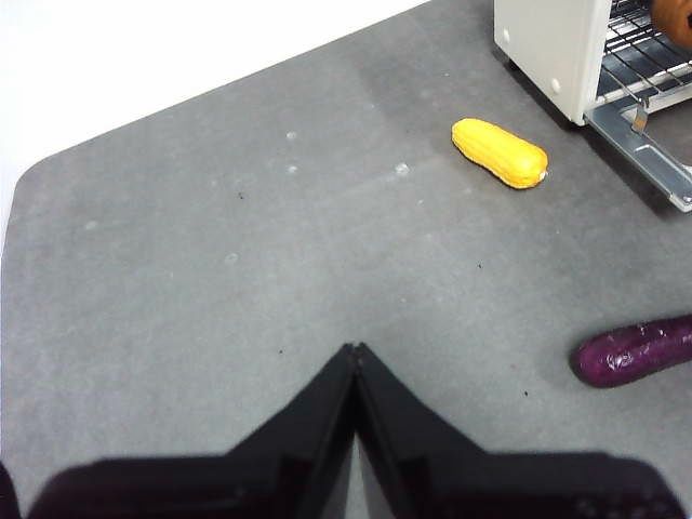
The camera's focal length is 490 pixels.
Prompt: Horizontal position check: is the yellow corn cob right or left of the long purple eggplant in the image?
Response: left

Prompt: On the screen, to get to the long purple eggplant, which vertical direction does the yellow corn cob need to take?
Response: down

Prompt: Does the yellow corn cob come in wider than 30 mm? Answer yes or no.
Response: yes

